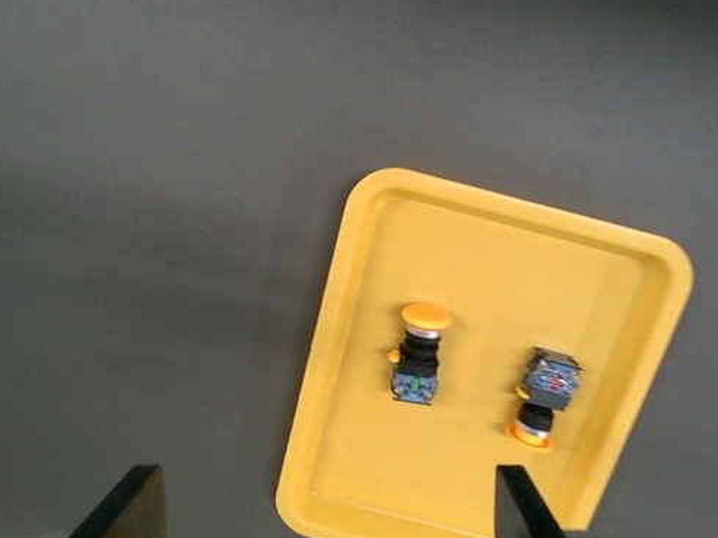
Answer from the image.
nearer item, the spot at pixel (260,487) vs the spot at pixel (439,51):
The spot at pixel (439,51)
camera depth of the spot at pixel (225,257):
46.9 cm
farthest of the spot at pixel (568,416) and the spot at pixel (456,185):
The spot at pixel (568,416)
the spot at pixel (114,210) camera depth:
46.6 cm
range the spot at pixel (114,210) to the spot at pixel (439,51):
28.8 cm
